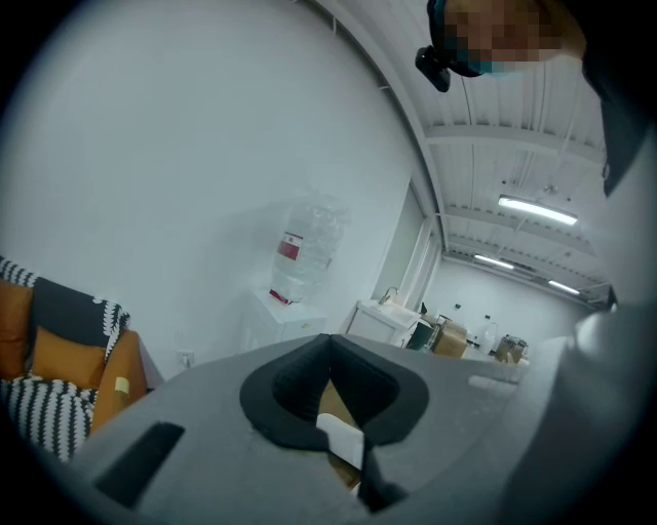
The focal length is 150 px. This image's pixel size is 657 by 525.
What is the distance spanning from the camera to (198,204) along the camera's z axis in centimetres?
49.1

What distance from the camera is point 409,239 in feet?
8.737

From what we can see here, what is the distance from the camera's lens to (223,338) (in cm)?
68.6

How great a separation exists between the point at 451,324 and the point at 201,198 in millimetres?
4770

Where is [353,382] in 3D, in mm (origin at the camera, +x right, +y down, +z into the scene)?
(15, 76, 80)

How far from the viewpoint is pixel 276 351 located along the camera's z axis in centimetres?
8.5

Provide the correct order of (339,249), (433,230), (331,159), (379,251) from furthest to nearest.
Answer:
1. (433,230)
2. (379,251)
3. (339,249)
4. (331,159)

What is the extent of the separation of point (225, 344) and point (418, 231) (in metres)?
3.566

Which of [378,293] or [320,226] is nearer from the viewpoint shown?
[320,226]

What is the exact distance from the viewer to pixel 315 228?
25.24 inches

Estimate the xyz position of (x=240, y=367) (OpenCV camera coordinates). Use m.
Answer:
(-0.046, 0.056, 0.064)

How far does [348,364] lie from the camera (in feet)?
0.280

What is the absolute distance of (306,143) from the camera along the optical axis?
71.5 cm

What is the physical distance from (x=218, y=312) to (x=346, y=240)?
92.6 centimetres

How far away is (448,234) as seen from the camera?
426.9 centimetres

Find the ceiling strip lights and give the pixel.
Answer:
(539, 211)

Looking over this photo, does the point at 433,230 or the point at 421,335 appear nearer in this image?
the point at 421,335

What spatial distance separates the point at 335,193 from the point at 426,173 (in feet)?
7.338
